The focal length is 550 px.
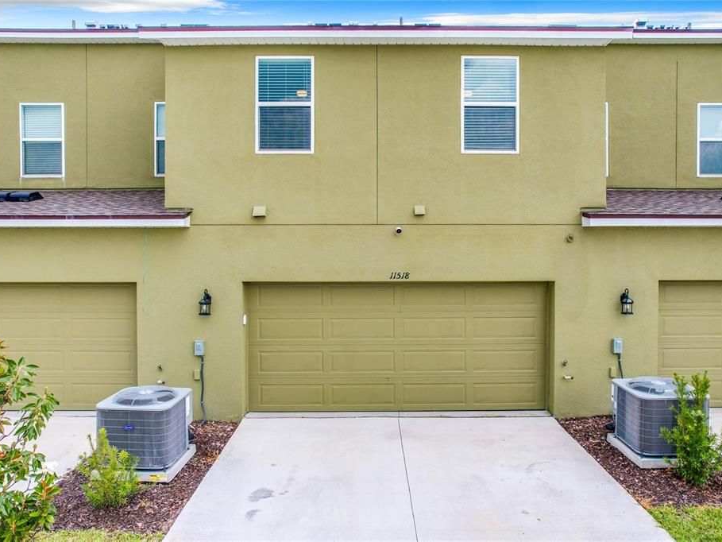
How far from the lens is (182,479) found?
6.46 m

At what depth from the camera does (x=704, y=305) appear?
8.80 m

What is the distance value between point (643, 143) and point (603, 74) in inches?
96.3

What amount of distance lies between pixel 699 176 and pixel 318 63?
7398 mm

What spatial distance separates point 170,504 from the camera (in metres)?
5.90

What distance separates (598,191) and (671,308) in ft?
7.43

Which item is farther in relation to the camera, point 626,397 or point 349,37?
point 349,37

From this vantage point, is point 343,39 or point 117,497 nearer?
point 117,497

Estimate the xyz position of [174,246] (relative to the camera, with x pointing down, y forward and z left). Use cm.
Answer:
(-37, 862, 289)

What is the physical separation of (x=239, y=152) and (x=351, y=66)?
85.8 inches

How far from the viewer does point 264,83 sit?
860 cm

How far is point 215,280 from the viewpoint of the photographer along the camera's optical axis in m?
8.64

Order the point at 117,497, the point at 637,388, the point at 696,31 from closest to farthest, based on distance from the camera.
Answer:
the point at 117,497
the point at 637,388
the point at 696,31

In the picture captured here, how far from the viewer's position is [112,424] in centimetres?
640

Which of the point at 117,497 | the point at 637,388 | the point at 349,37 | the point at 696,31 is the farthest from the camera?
the point at 696,31

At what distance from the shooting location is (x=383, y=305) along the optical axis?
29.1ft

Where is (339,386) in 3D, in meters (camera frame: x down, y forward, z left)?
(1.85, 8.88, 0.34)

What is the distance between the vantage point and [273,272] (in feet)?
28.3

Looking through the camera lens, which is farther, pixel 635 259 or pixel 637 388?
pixel 635 259

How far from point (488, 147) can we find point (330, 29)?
296 cm

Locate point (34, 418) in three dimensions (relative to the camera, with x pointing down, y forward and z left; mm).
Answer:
(1069, 4063, 2367)

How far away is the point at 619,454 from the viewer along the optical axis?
23.0 feet

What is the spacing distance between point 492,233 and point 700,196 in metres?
4.20
